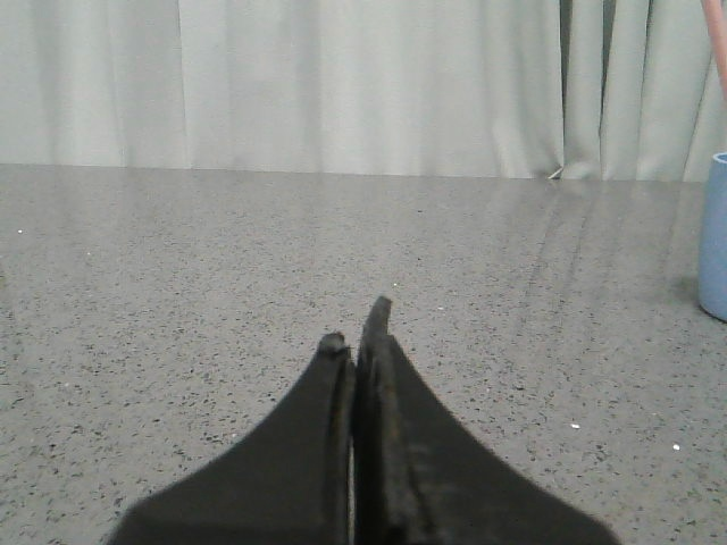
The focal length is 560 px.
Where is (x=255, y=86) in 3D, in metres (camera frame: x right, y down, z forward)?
(-0.145, -0.213, 0.743)

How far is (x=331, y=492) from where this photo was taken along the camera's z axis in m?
0.065

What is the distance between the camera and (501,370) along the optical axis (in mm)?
313

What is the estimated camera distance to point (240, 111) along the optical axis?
0.755 metres

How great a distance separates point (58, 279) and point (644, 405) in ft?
1.295

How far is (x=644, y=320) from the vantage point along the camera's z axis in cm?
37.7

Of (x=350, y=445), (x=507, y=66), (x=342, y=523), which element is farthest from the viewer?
(x=507, y=66)

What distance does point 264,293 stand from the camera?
403mm

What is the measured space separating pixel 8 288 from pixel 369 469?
15.87 inches

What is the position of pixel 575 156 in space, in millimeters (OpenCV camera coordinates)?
(297, -128, 788)

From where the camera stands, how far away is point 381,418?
0.087 metres

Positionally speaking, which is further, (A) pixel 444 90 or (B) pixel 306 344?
(A) pixel 444 90

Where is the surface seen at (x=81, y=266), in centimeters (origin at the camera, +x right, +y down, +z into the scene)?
(-22.3, 1.5, 44.3)

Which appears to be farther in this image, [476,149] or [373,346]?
[476,149]

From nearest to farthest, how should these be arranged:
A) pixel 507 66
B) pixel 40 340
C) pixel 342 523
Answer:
pixel 342 523, pixel 40 340, pixel 507 66

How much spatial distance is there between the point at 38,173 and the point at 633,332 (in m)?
0.731

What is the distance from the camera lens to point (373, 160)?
0.788m

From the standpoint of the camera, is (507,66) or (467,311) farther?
(507,66)

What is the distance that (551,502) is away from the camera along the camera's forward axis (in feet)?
0.207

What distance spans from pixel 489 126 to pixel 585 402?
54.7 cm

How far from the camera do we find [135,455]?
24.1 centimetres

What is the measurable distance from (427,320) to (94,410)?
19.9 cm

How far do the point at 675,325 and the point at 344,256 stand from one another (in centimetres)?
25.2
